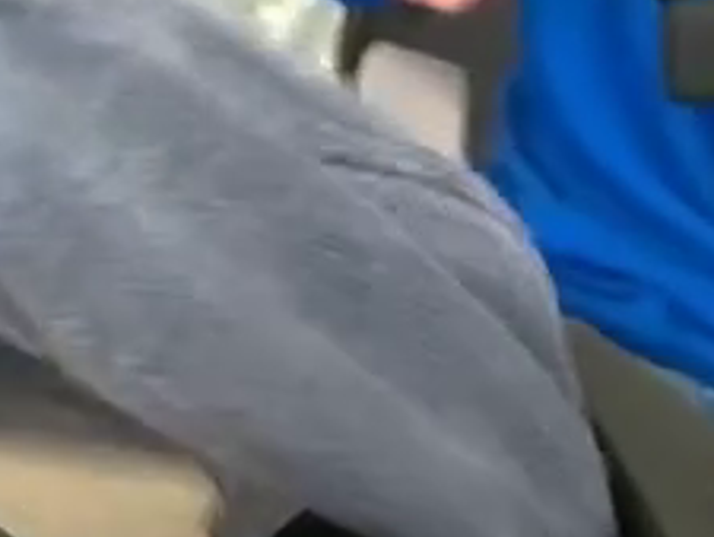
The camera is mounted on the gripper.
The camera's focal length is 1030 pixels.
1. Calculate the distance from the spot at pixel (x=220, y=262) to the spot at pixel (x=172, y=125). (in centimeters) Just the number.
1.1
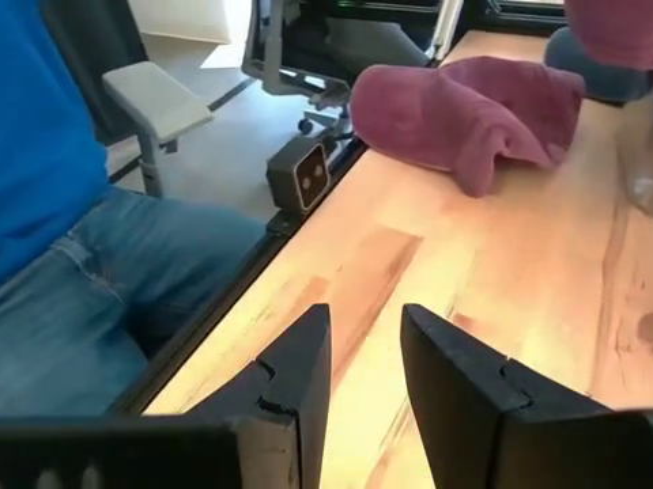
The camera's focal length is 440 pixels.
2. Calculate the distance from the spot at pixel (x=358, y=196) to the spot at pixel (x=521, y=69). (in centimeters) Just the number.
19.8
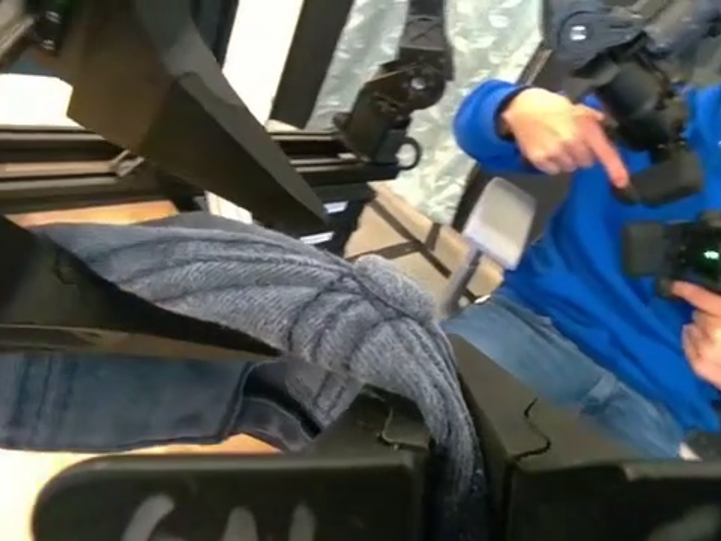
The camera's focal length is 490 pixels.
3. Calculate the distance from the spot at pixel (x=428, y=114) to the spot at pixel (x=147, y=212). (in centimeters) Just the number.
205.9
